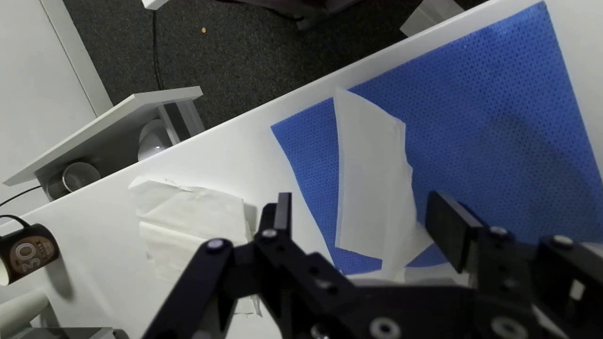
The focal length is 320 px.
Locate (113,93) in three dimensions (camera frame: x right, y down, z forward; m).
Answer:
(-0.998, -0.414, 1.761)

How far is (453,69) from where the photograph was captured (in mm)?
263

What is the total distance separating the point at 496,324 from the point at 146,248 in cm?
55.0

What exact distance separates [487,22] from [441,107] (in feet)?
0.229

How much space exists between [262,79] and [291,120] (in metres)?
1.076

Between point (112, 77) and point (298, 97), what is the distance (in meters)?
1.755

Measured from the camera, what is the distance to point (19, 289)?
2.662ft

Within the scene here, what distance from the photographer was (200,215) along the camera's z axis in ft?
1.468

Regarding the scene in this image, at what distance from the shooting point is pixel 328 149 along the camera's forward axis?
0.332 m

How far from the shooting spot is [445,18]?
39.77 inches

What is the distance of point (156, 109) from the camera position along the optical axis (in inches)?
24.30

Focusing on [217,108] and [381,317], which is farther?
[217,108]

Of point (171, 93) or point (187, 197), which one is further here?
point (171, 93)

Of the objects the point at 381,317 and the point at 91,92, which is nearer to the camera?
the point at 381,317

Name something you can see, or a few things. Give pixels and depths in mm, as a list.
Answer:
- mat (487,112): 264 mm
- dark mug (28,256): 615 mm

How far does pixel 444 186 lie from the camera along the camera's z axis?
295 millimetres

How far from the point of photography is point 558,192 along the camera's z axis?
0.850 ft

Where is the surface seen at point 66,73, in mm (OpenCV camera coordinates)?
(-1169, -486, 1640)
